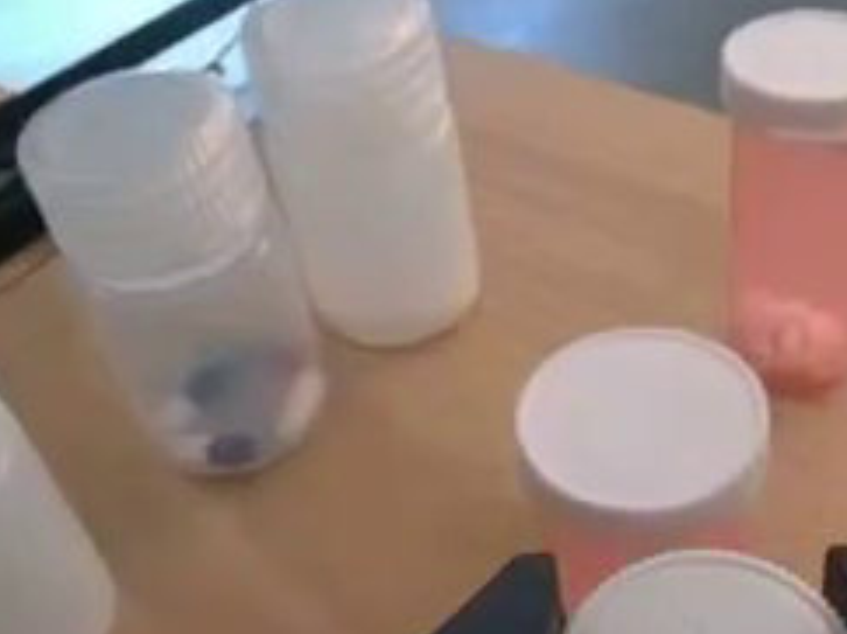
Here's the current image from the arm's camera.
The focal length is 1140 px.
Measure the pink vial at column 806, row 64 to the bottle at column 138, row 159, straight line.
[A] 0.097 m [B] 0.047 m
A

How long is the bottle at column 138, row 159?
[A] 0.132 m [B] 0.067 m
B

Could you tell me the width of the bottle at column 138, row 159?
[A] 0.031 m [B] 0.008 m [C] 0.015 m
A

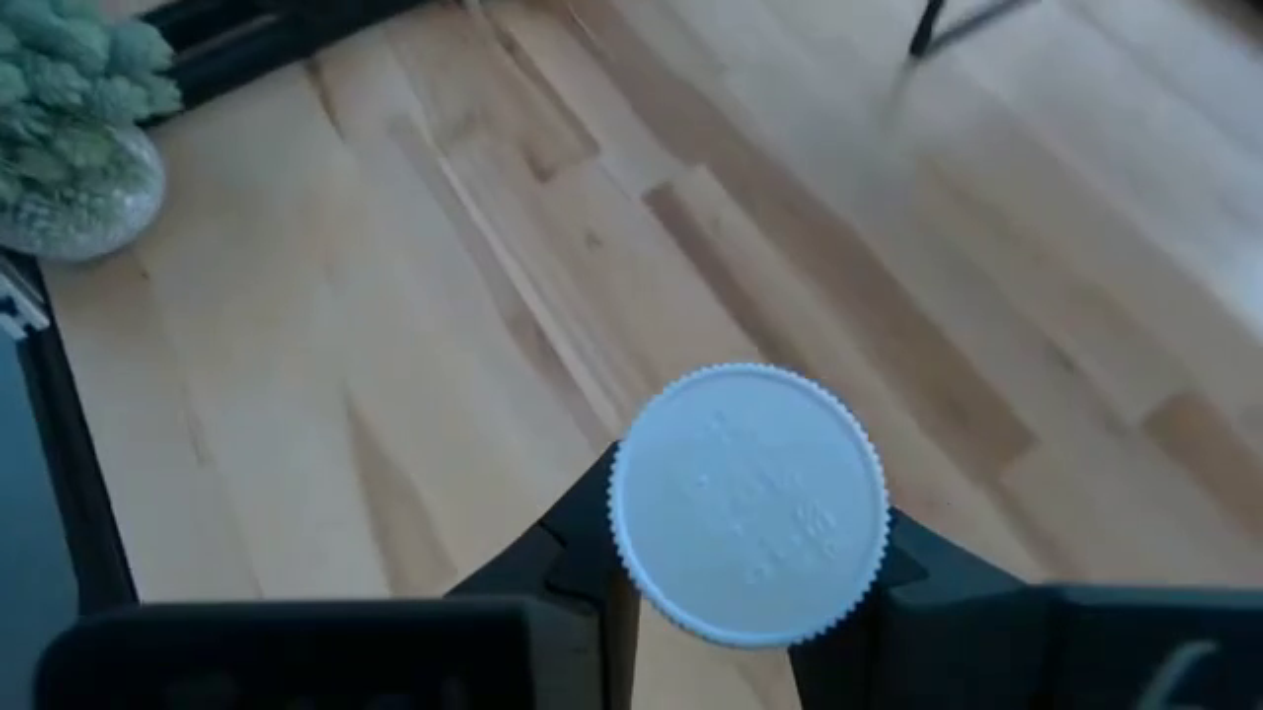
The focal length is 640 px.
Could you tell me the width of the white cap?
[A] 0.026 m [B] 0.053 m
A

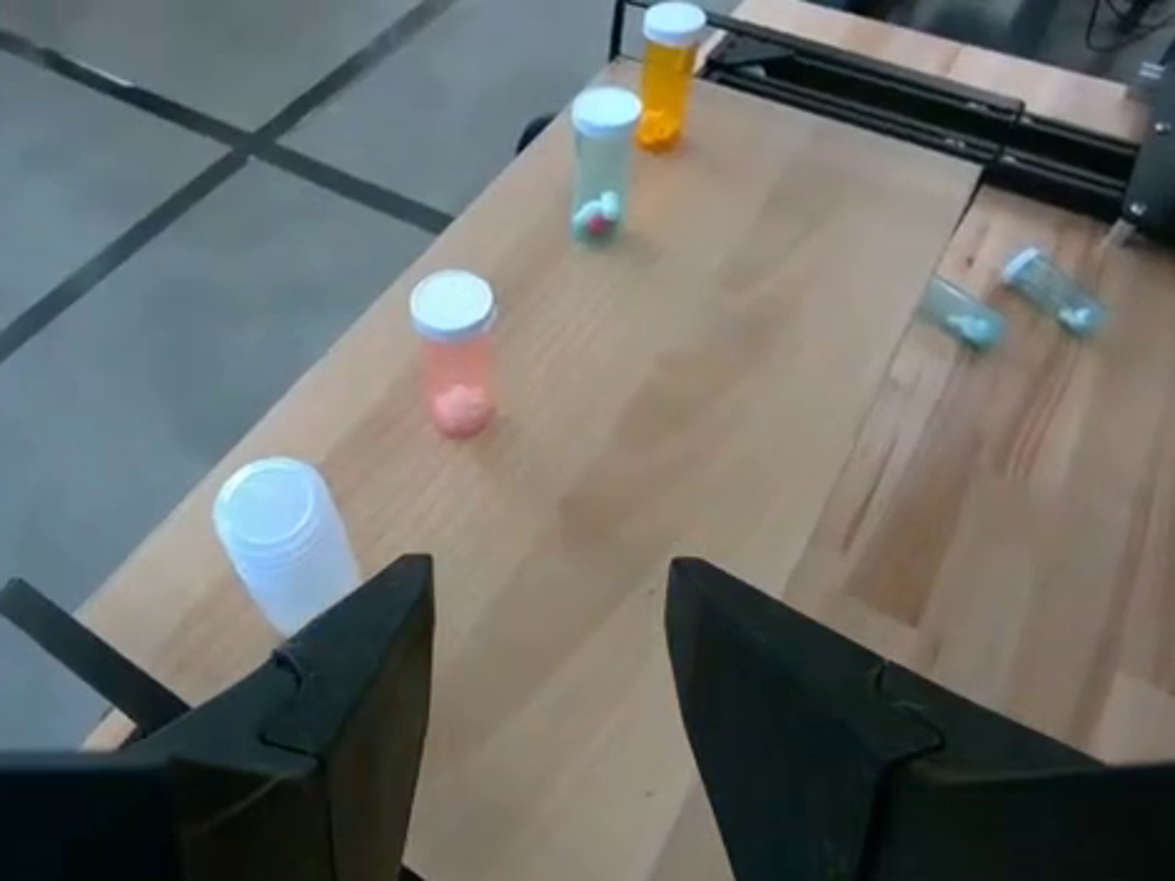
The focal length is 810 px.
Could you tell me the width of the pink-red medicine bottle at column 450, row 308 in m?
0.021 m

